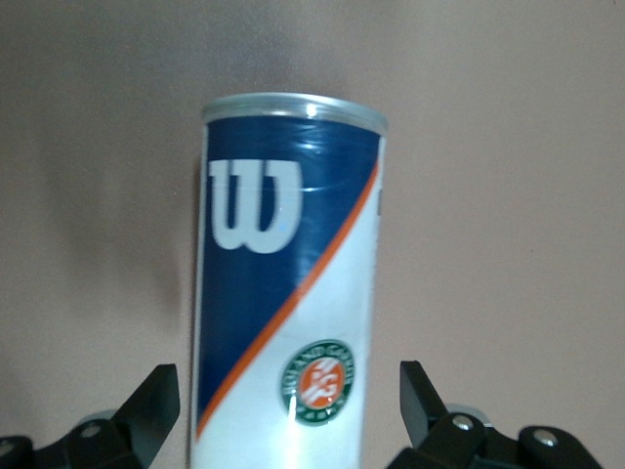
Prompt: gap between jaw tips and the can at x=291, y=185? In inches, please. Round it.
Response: 3

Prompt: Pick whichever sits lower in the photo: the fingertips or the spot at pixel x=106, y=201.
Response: the fingertips

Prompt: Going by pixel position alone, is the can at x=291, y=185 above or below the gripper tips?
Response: above

